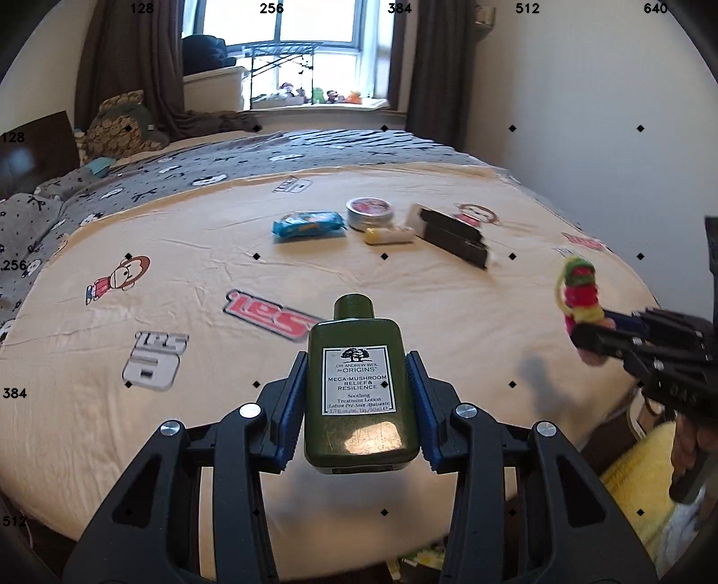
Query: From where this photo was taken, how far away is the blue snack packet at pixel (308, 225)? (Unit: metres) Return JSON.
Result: {"answer_m": 0.350}
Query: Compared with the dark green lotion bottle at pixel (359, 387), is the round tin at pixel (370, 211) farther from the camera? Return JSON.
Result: {"answer": true}
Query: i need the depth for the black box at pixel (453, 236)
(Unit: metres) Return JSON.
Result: {"answer_m": 0.336}
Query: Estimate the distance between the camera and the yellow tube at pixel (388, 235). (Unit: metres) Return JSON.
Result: {"answer_m": 0.355}
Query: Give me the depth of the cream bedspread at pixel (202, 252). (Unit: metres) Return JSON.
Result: {"answer_m": 0.332}
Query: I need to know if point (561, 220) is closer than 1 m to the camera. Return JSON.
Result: {"answer": true}
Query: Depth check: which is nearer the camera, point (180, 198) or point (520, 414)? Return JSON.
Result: {"answer": "point (520, 414)"}
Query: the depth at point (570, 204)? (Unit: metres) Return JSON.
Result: {"answer_m": 1.086}
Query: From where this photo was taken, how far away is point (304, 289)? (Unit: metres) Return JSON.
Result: {"answer_m": 0.281}
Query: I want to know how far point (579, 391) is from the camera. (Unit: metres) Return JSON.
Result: {"answer_m": 0.191}
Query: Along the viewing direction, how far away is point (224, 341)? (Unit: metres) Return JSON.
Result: {"answer_m": 0.220}
